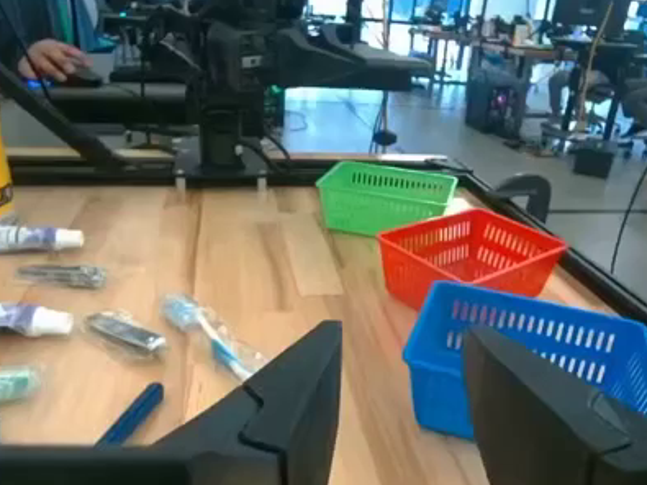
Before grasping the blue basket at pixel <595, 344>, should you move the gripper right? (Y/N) Y
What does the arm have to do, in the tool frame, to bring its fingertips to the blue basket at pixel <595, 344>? 153 mm to the right / 139 mm down / 231 mm forward
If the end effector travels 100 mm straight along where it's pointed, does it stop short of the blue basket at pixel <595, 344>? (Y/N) Y
